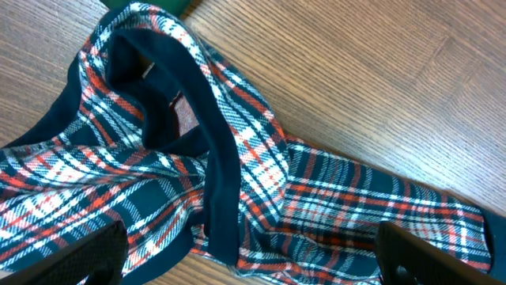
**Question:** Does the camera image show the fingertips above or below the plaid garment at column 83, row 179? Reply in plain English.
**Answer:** In the camera image, the fingertips are below the plaid garment at column 83, row 179.

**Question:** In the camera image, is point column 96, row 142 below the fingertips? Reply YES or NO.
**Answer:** NO.

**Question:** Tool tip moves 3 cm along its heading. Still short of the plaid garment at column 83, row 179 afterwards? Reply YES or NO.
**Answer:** YES

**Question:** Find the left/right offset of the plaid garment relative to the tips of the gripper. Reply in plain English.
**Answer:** From here, 10.2 cm to the left.

